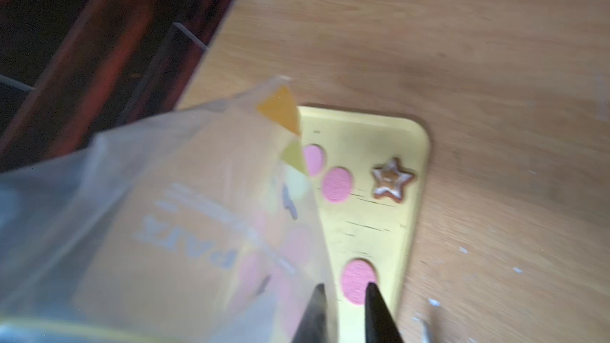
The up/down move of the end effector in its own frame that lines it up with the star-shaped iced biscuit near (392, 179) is 5.7 cm down.
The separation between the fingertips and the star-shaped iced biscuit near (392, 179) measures 19.9 cm.
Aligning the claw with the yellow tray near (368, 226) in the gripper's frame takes 3.1 cm right and 10.2 cm down.
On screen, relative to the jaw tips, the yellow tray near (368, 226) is higher.
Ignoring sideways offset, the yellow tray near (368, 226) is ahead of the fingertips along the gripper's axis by 15.5 cm.
